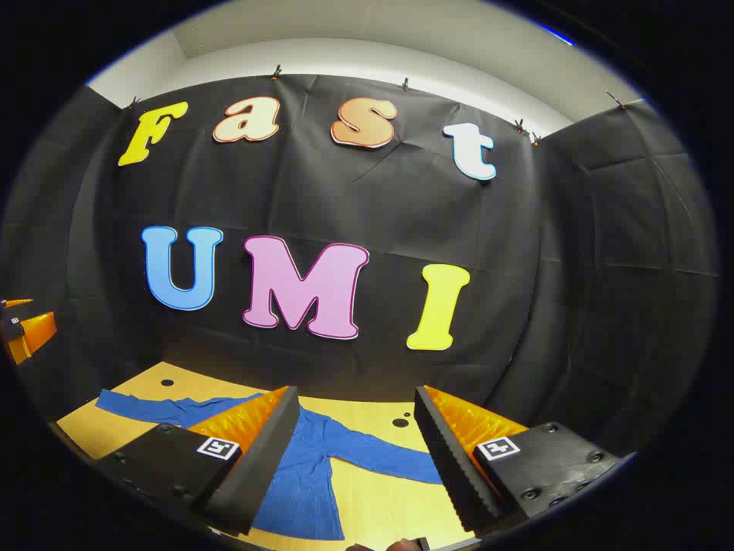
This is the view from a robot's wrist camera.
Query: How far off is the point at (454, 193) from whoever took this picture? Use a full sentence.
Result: The point at (454, 193) has a depth from the camera of 0.687 m.
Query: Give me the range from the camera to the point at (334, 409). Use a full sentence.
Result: The distance from the camera to the point at (334, 409) is 0.698 m.
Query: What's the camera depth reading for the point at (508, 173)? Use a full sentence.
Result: As far as I can tell, the point at (508, 173) is 0.707 m from the camera.
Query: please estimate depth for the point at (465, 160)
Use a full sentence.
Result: The distance from the camera to the point at (465, 160) is 0.686 m.
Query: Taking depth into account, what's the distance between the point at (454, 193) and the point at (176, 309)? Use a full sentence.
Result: The point at (454, 193) and the point at (176, 309) sit about 0.991 m from each other.
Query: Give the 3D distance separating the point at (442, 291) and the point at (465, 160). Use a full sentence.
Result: As the crow flies, the point at (442, 291) to the point at (465, 160) is 0.498 m.
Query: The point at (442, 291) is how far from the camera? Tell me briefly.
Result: The camera depth at the point at (442, 291) is 0.717 m.
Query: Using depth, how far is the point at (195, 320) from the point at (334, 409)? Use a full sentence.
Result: distance from the point at (195, 320) to the point at (334, 409) is roughly 0.570 m
